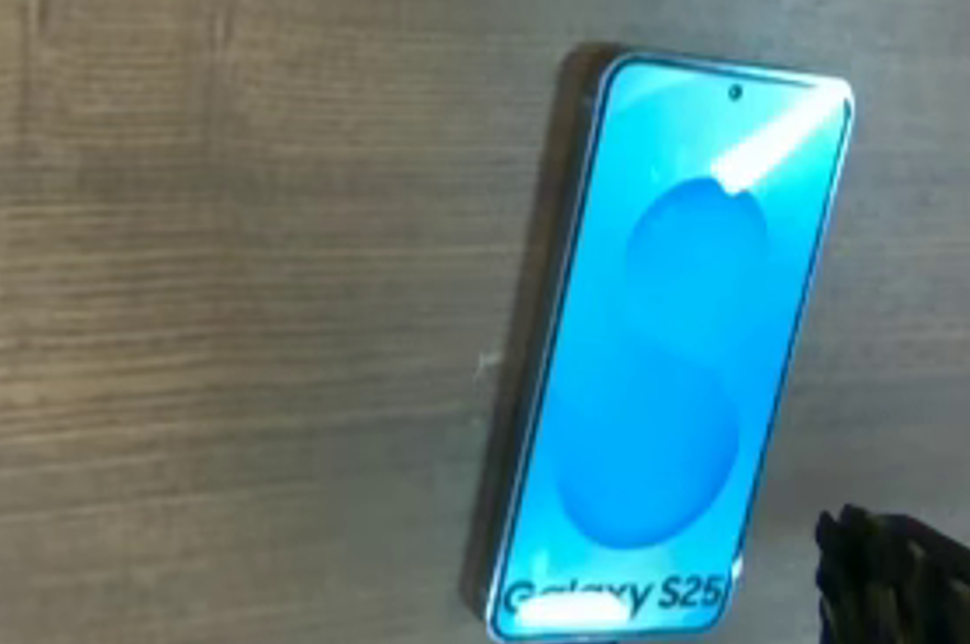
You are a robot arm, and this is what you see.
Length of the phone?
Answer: approx. 0.146 m
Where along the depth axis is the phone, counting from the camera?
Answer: approx. 0.261 m
